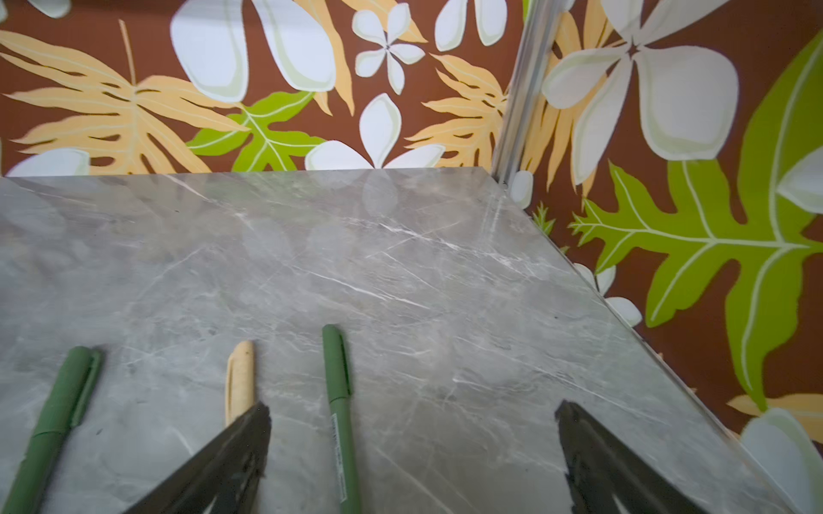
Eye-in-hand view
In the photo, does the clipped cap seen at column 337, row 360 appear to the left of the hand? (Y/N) Y
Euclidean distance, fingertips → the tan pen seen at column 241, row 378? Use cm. about 15.4 cm
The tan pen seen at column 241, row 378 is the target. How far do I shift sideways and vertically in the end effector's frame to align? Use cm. left: 11.5 cm and down: 6.8 cm
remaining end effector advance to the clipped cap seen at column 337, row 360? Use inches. about 3.7 in
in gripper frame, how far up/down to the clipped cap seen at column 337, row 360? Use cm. down: 7.0 cm
